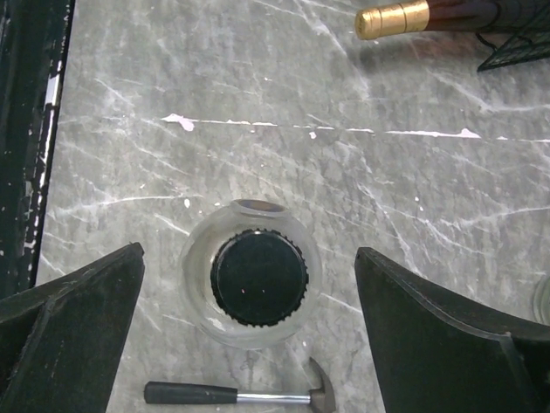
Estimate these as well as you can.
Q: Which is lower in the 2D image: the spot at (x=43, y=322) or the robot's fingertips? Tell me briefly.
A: In the 2D image, the spot at (x=43, y=322) appears lower than the robot's fingertips.
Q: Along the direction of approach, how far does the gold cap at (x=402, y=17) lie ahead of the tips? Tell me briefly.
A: The approach-axis offset between the TCP and the gold cap at (x=402, y=17) is 28 centimetres.
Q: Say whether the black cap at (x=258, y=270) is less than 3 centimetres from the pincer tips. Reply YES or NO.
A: NO
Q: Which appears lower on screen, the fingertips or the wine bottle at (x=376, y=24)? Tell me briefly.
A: The fingertips are lower in the photo.
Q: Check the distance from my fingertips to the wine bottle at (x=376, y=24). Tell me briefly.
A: The wine bottle at (x=376, y=24) sits 30 centimetres from the gripper's fingertips.
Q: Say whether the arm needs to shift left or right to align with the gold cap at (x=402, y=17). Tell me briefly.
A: To grasp the gold cap at (x=402, y=17), the jaws have to slide right.
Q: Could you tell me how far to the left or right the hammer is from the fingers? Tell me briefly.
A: The TCP must translate sideways to align with the hammer, by 8 centimetres left.
